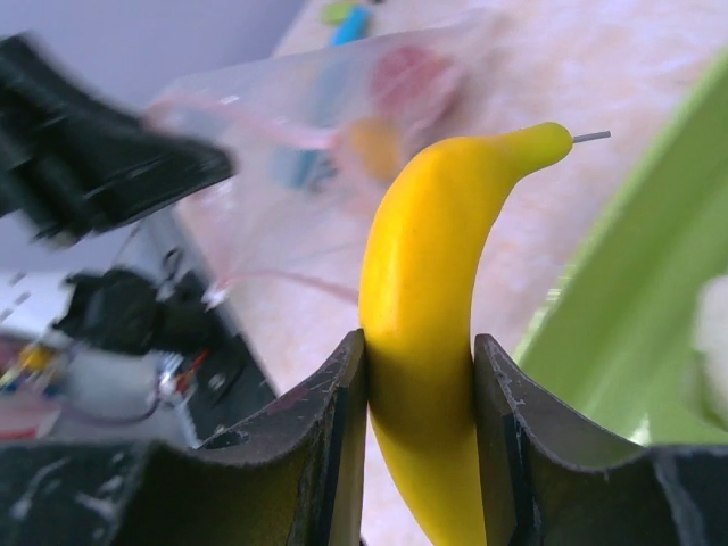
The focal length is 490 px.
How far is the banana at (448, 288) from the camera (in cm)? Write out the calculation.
True size ≈ 10.7 cm
Edges: (403, 497), (482, 137)
Size in pixels = √((482 - 403)² + (497 - 137)²) = 369 px
Distance from the camera = focal length · true size / size in pixels = 490 · 10.7 / 369 = 14.2 cm
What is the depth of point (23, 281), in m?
0.467
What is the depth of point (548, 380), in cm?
30.8
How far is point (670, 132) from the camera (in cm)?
27.5
